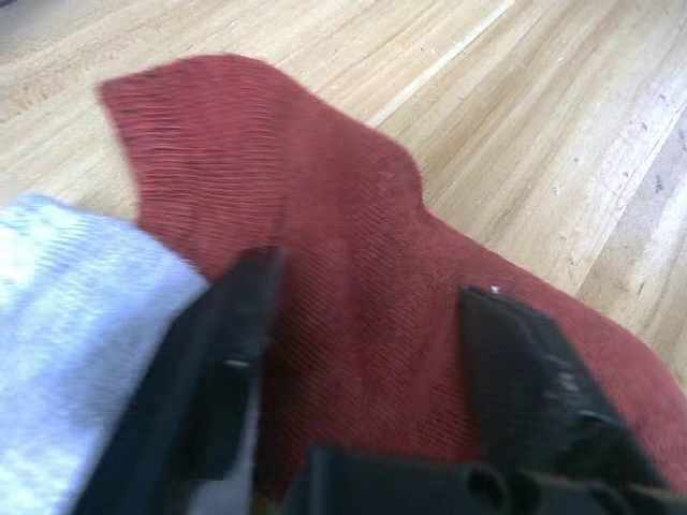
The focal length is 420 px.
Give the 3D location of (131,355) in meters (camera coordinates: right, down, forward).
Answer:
(-0.040, 0.018, 0.078)

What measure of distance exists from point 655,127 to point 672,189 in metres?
0.030

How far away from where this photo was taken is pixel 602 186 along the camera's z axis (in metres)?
0.149

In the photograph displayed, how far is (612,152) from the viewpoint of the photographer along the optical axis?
6.16 inches

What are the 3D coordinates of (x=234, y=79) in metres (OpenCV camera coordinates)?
(-0.029, -0.048, 0.112)

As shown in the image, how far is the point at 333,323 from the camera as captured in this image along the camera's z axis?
0.095 m

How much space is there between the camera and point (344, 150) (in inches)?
4.39

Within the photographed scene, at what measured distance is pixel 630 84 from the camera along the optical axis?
0.174 m

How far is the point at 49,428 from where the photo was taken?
0.070 metres

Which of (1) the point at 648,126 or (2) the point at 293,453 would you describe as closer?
(2) the point at 293,453

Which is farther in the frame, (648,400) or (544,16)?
(544,16)

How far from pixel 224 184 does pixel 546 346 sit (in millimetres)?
77

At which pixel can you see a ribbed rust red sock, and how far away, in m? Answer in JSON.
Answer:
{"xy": [354, 247], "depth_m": 0.103}

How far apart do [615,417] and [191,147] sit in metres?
0.102

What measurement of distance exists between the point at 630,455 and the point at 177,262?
0.089 m

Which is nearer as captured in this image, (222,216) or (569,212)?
(222,216)

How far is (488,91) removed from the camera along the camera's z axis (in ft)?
0.530

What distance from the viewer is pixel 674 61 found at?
0.603ft
